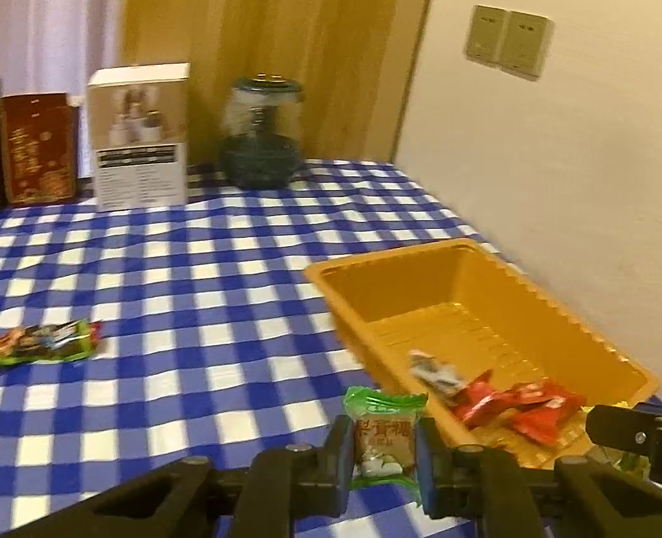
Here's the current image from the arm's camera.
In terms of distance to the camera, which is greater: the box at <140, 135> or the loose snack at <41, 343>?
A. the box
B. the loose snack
A. the box
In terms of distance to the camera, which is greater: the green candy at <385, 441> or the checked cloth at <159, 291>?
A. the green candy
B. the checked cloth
B. the checked cloth
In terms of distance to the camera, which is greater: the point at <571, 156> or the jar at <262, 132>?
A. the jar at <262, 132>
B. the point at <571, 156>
A. the jar at <262, 132>
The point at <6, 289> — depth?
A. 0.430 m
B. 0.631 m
A. 0.430 m
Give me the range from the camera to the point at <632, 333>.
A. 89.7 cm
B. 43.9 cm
B. 43.9 cm
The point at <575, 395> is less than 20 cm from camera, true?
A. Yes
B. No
B. No
